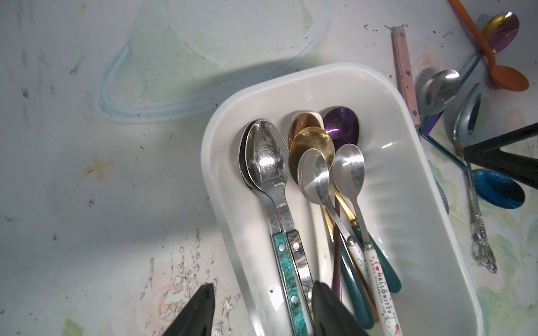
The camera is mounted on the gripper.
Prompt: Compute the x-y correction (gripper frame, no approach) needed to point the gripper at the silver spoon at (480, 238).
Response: right: 26.5 cm and down: 7.6 cm

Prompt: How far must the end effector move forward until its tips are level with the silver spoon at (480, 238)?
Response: 11.2 cm

